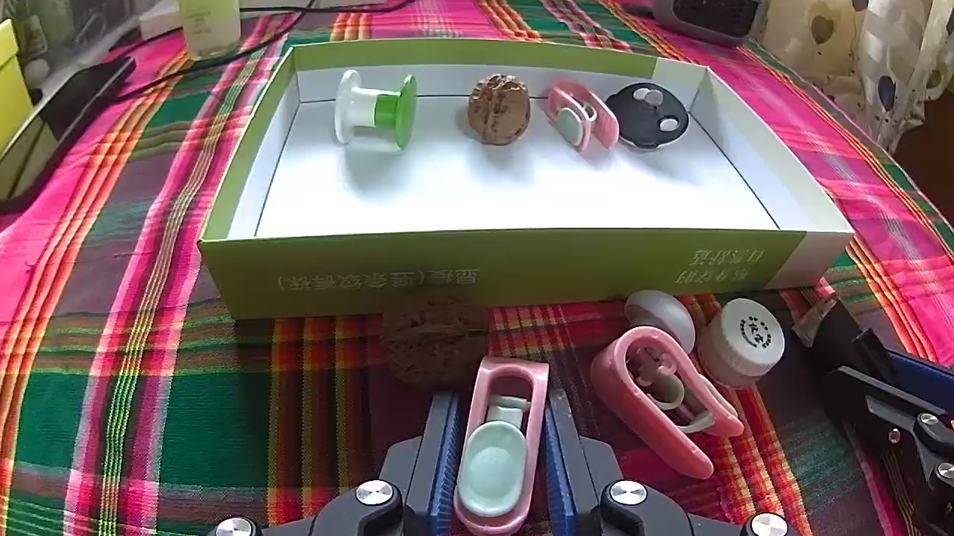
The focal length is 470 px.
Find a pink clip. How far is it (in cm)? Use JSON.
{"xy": [664, 384], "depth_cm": 12.6}
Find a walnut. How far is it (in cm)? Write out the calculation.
Position in the image: (500, 108)
Edges: (468, 106), (529, 112)
Span in pixels = √((529 - 468)² + (112 - 106)²) = 61 px
Physical span ≈ 2.7 cm
Distance = focal length × physical span / span in pixels = 470 × 2.7 / 61 = 20.8 cm
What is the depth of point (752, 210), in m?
0.209
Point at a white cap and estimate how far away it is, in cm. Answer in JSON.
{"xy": [743, 339], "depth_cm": 13.5}
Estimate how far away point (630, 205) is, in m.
0.198
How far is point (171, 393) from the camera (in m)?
0.119
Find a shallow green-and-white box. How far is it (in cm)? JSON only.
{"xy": [483, 206], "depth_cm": 18.5}
